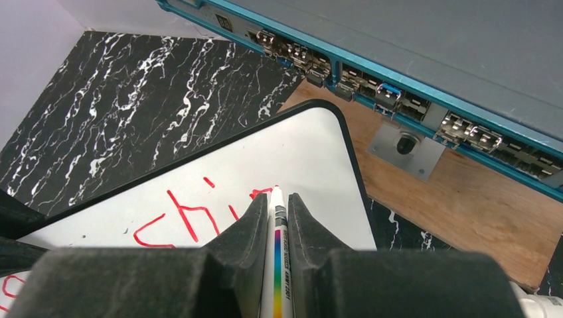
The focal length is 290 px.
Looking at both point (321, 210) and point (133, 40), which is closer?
point (321, 210)

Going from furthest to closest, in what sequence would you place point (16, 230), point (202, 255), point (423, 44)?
1. point (16, 230)
2. point (423, 44)
3. point (202, 255)

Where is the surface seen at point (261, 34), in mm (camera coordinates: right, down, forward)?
(-14, -89, 201)

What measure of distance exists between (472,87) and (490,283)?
0.146 m

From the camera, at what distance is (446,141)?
0.165m

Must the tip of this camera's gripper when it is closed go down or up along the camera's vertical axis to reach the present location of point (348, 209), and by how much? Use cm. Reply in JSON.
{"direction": "down", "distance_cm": 2.2}

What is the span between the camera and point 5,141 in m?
0.634

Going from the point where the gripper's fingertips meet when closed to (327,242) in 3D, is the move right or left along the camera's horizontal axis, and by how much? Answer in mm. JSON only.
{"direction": "right", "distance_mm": 21}

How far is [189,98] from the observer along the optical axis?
1.928 feet

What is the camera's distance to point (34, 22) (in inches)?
26.30

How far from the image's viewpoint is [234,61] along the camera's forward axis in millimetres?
609

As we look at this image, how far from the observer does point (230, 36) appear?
0.247 m

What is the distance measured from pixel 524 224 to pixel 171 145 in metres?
0.573

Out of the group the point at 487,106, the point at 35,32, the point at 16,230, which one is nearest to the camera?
the point at 487,106

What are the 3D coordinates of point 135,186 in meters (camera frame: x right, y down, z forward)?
(-0.115, 0.019, 0.224)

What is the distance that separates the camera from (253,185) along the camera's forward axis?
0.767 feet

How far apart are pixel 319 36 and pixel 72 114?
2.181 feet

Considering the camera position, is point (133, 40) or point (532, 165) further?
point (133, 40)

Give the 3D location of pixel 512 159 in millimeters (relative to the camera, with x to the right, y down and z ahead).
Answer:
(127, -1, 156)

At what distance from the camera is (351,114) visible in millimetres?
496

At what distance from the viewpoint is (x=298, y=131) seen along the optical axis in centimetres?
22.3

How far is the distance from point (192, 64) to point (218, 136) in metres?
0.206

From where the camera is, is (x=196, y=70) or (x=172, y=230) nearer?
(x=172, y=230)

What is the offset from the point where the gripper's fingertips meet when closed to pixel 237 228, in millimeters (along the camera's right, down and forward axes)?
(-7, 4, -55)

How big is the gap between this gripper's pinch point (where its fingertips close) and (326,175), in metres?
0.094

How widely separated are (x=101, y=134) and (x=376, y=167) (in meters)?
0.544

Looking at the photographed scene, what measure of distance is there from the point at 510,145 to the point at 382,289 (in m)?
0.160
